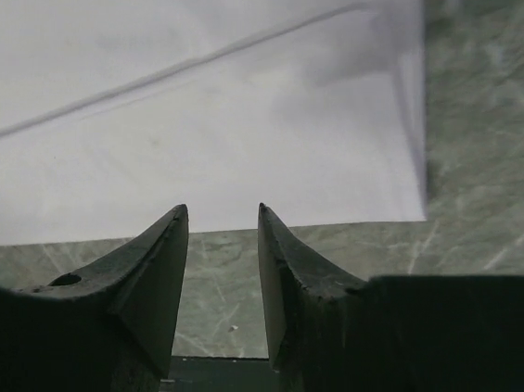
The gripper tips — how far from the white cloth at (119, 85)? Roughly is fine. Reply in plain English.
About 108 mm from the white cloth.
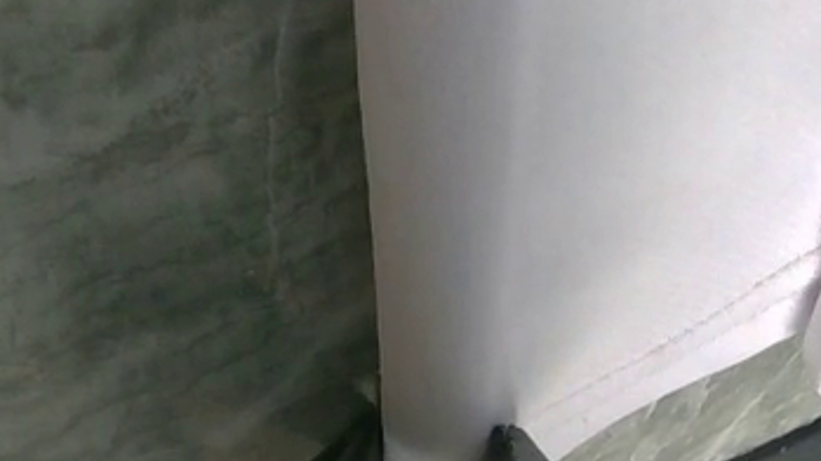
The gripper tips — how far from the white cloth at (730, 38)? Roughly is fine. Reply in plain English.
About 75 mm from the white cloth at (730, 38).
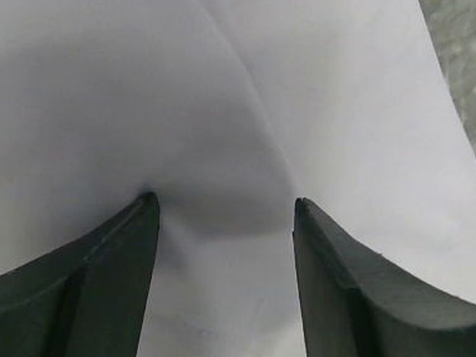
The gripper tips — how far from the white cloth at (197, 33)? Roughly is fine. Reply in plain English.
About 52 mm from the white cloth.
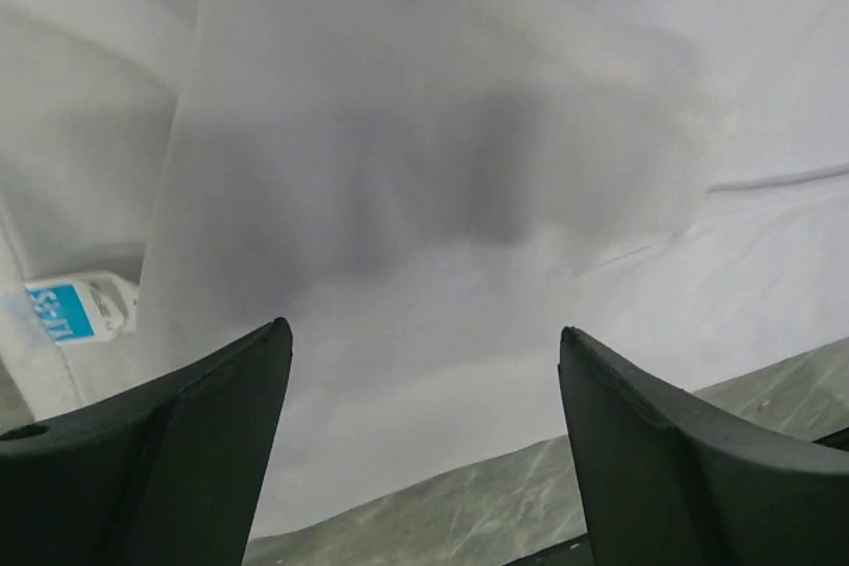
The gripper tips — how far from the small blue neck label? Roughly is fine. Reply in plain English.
About 97 mm from the small blue neck label.
